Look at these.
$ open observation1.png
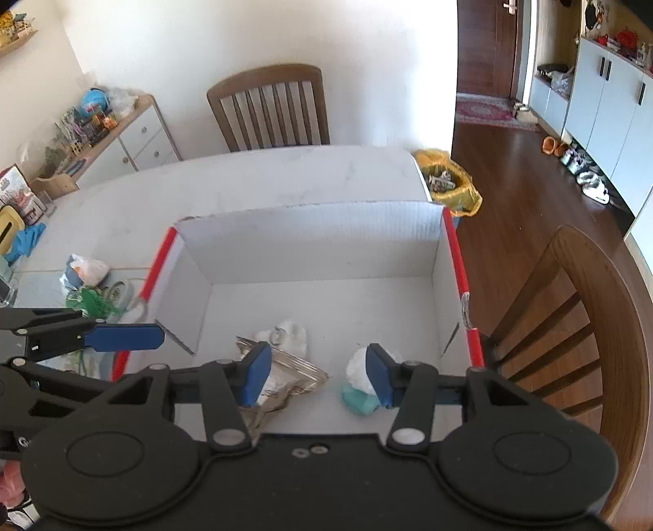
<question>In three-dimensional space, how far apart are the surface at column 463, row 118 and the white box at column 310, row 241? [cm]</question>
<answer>240.0 cm</answer>
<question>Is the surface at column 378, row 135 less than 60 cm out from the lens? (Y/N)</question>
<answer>N</answer>
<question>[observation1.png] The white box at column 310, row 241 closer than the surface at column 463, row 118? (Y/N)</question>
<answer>Y</answer>
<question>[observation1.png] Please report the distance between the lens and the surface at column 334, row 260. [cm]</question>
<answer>32.9 cm</answer>
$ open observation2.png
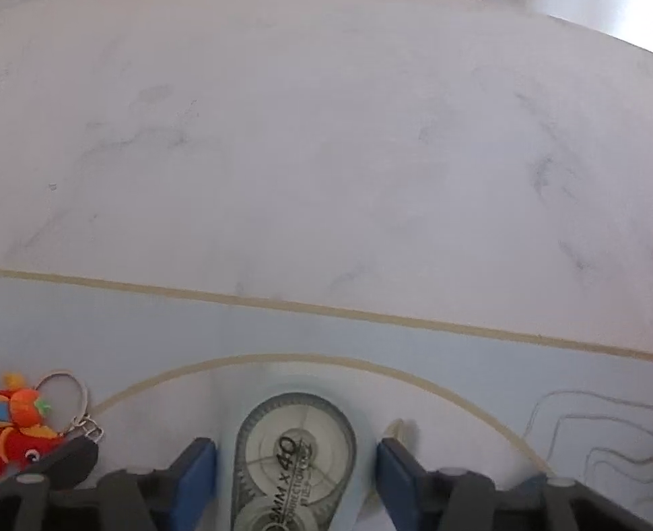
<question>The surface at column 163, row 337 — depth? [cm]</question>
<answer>19.1 cm</answer>
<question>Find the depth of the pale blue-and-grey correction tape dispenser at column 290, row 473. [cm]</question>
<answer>12.1 cm</answer>
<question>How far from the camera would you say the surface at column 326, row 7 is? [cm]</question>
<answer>33.7 cm</answer>
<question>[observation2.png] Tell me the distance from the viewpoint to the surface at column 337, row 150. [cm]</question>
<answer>25.0 cm</answer>
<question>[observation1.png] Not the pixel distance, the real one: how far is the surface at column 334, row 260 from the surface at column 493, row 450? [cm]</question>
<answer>28.8 cm</answer>
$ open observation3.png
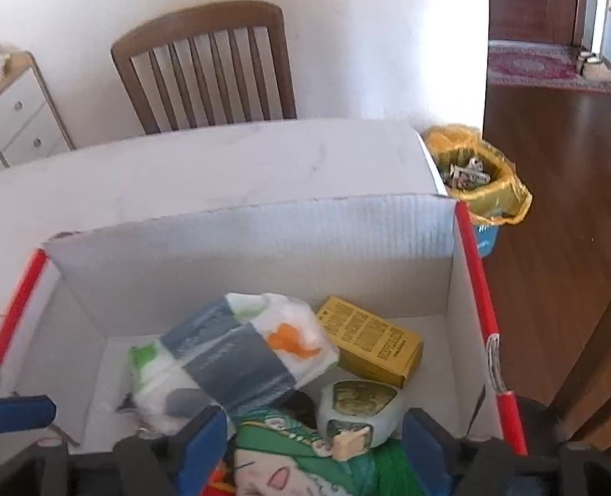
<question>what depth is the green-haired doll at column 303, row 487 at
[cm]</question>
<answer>18.9 cm</answer>
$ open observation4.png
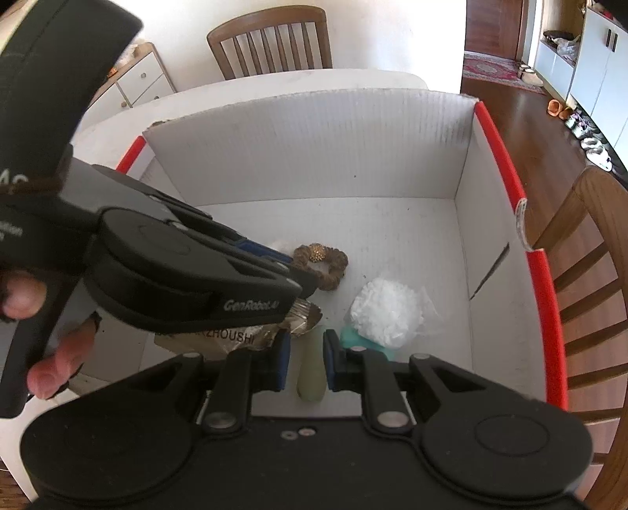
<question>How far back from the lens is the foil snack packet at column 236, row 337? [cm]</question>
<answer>17.5 cm</answer>
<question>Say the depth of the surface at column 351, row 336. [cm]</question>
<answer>18.3 cm</answer>
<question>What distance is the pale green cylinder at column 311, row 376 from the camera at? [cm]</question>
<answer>17.9 cm</answer>
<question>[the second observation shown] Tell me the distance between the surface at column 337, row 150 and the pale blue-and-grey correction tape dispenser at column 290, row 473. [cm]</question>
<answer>17.1 cm</answer>
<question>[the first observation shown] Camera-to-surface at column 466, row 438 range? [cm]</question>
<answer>5.2 cm</answer>
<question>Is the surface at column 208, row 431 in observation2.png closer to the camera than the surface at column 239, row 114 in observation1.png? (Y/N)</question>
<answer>Y</answer>
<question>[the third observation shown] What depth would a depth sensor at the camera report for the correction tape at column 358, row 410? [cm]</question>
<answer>22.5 cm</answer>
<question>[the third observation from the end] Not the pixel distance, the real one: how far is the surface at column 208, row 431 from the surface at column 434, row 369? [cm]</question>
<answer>8.8 cm</answer>
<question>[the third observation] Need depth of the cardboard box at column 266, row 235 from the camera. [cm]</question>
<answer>28.0 cm</answer>
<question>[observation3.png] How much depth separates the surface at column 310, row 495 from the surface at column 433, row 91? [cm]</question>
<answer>104.5 cm</answer>
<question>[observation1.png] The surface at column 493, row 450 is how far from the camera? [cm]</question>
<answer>4.7 cm</answer>
